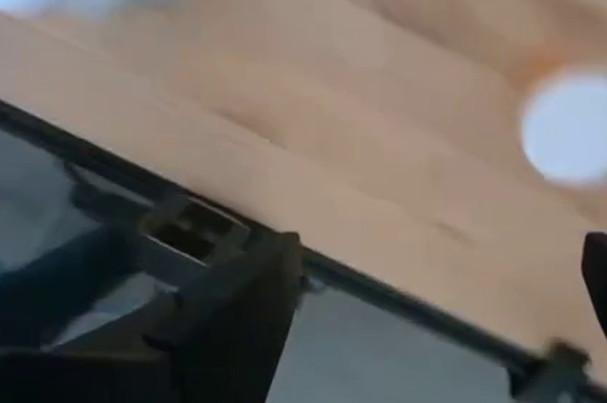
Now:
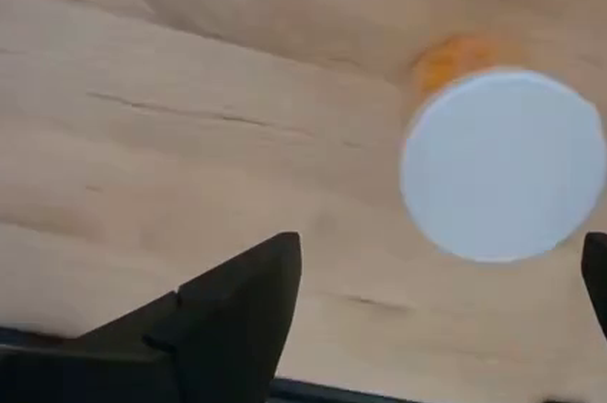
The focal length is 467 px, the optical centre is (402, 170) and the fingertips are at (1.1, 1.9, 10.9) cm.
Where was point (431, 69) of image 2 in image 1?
[533, 69]
